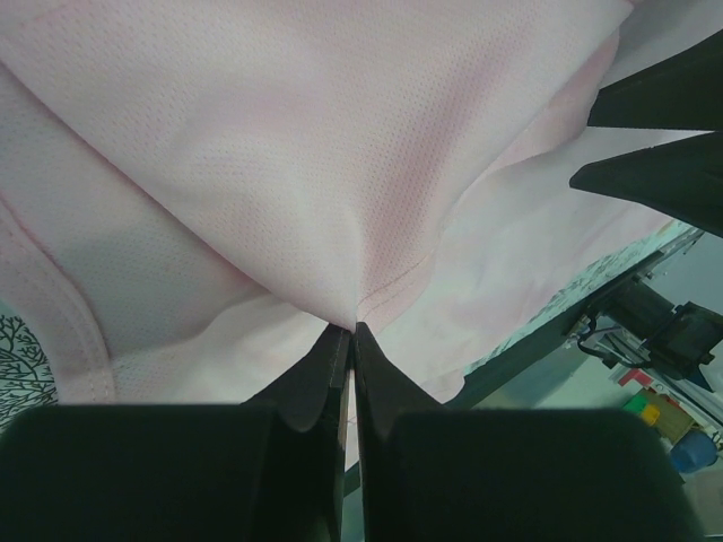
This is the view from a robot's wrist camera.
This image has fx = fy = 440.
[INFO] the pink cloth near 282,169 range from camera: 0.114 meters
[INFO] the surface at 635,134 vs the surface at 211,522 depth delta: 0.222 meters
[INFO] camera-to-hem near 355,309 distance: 0.142 meters
